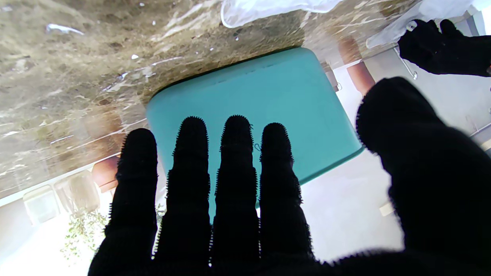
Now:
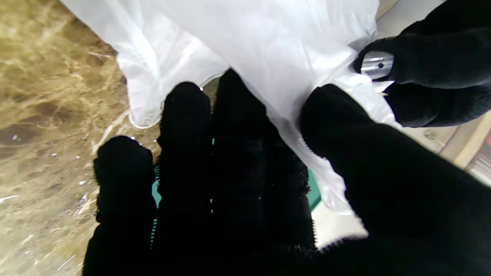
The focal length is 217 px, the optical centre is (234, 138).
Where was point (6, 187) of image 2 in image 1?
[81, 15]
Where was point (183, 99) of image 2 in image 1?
moved
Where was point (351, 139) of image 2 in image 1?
on the gripper
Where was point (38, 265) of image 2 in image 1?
[42, 128]
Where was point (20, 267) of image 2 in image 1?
[29, 120]
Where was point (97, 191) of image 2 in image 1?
[136, 75]
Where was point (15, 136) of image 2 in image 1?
out of view
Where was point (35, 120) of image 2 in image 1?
out of view
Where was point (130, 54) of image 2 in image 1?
out of view
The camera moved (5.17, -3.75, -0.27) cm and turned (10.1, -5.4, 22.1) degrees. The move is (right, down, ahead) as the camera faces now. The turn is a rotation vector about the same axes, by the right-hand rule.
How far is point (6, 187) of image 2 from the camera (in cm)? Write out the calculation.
In image 1: (81, 15)
Lens distortion: too large to triangulate
Depth by eye ≈ 11.9 cm
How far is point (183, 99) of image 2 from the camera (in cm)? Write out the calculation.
In image 1: it moved, so can't triangulate
Depth by eye ≈ 9.1 cm
